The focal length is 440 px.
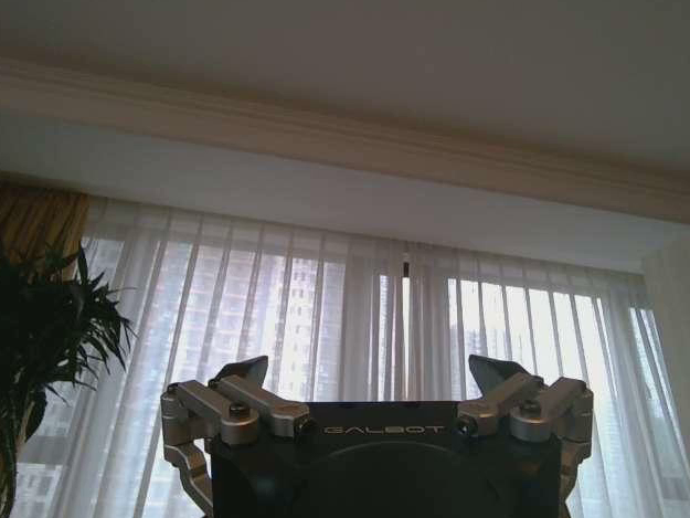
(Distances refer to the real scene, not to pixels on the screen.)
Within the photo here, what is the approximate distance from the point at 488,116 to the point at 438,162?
29.3 centimetres

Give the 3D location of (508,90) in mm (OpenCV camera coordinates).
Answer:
(674, -698, 1789)

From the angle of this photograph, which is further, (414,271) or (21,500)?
(414,271)

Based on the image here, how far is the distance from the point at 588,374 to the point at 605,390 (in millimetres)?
201

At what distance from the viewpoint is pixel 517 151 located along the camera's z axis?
2.124 metres

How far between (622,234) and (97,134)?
2681 millimetres

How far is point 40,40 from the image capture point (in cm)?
170.8

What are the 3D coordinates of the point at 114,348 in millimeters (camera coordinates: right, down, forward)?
(-992, 384, 1863)

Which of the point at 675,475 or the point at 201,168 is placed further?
the point at 675,475

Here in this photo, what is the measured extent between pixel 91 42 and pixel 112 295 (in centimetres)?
127.2

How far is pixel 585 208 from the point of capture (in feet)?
7.069

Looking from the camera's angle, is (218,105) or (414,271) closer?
(218,105)

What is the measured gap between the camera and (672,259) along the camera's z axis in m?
2.362

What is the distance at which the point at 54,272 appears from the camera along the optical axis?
5.183ft

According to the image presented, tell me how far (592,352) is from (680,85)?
1.741 metres

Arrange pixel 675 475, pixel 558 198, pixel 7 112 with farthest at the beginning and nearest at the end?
pixel 675 475 > pixel 558 198 > pixel 7 112

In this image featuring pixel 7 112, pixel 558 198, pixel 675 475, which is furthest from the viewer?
pixel 675 475

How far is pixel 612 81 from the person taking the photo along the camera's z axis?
1.709 metres

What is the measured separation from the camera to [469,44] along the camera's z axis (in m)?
1.596

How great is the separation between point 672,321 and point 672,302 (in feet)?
0.352

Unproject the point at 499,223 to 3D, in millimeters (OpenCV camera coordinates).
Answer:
(848, -195, 2380)

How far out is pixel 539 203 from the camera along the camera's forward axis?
7.017 ft

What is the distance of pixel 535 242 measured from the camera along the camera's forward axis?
2.580m
